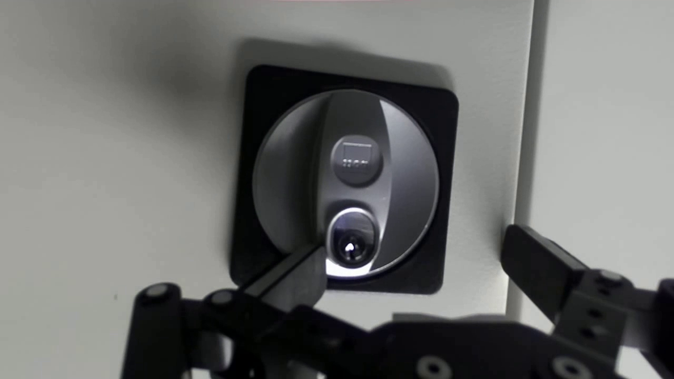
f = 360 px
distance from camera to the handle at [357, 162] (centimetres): 13.4
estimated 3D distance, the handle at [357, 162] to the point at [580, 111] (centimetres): 11.0
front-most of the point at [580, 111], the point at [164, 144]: point at [164, 144]
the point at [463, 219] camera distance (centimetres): 15.6
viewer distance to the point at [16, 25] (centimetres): 12.9
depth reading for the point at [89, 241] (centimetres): 13.4
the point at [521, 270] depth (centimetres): 14.3
